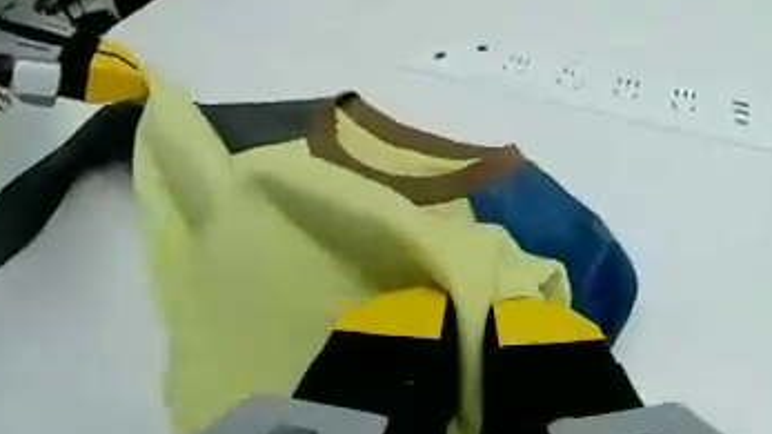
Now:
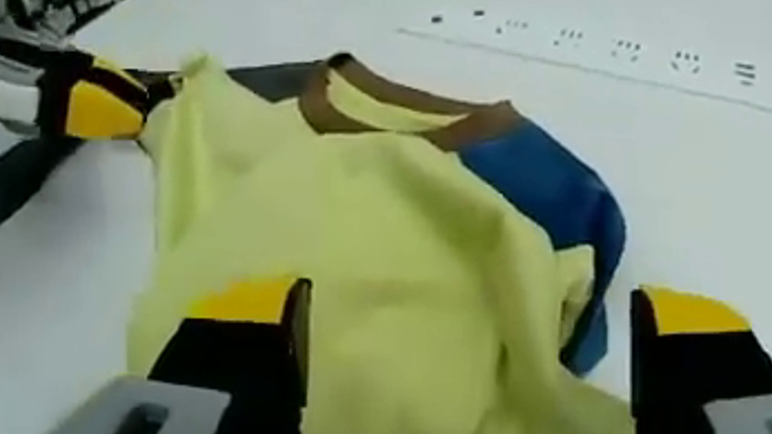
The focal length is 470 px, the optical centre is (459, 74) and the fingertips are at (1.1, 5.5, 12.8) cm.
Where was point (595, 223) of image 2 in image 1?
[606, 275]
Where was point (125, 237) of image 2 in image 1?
[134, 282]
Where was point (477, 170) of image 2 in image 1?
[488, 217]
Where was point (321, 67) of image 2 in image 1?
[327, 107]
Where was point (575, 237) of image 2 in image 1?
[586, 286]
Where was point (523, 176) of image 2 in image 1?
[533, 224]
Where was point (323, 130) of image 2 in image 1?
[334, 174]
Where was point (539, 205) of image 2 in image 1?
[550, 253]
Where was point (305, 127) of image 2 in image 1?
[315, 171]
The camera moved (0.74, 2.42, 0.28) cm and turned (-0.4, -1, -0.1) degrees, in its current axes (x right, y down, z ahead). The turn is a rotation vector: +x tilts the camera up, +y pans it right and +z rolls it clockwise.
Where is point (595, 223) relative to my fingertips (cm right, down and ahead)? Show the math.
Match in image 1: (606, 275)
Lens distortion: too large to triangulate
Depth ≈ 18.3 cm
Right of the camera ≈ 5.6 cm
Down from the camera ≈ 6.2 cm
Offset = (right, down, depth) − fingertips = (5.6, 6.2, 18.3) − (1.1, 5.5, 12.8) = (4.5, 0.7, 5.5) cm
Between the fingers? no
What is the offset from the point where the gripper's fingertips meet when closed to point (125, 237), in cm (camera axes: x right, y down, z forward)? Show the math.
Match in image 1: (134, 282)
Lens distortion: too large to triangulate
Depth ≈ 20.1 cm
Right of the camera ≈ -18.6 cm
Down from the camera ≈ 9.0 cm
Offset = (right, down, depth) − fingertips = (-18.6, 9.0, 20.1) − (1.1, 5.5, 12.8) = (-19.7, 3.5, 7.3) cm
Between the fingers? no
